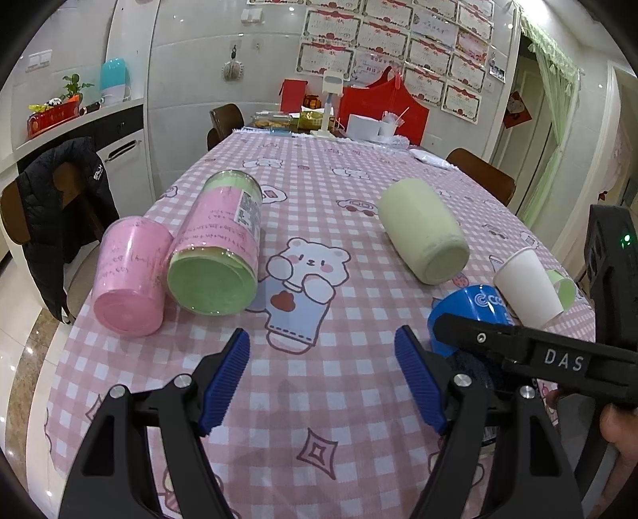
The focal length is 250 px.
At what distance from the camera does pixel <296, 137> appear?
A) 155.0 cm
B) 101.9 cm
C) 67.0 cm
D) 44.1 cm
C) 67.0 cm
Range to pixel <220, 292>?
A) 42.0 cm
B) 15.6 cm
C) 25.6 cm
B) 15.6 cm
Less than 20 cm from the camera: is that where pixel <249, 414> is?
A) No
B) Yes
B) Yes
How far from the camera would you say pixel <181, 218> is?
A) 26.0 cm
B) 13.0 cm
A) 26.0 cm
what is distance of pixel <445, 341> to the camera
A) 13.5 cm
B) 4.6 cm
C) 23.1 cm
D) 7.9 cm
A) 13.5 cm
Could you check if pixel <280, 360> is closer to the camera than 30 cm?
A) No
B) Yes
B) Yes
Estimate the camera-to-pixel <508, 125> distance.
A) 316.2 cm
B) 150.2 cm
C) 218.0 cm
B) 150.2 cm
